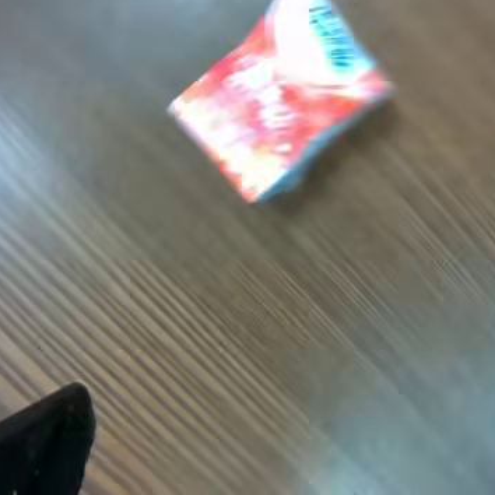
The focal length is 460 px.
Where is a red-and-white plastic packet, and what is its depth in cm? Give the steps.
Location: (298, 83)
Endpoints: (213, 159), (350, 29)
Size in the image = √((350 − 213)² + (159 − 29)²) = 189 px
Real size ≈ 7.1 cm
Distance = focal length × real size / size in the image = 460 × 7.1 / 189 = 17.3 cm
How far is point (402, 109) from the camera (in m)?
0.201
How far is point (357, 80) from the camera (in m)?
0.167
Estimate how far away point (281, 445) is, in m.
0.245
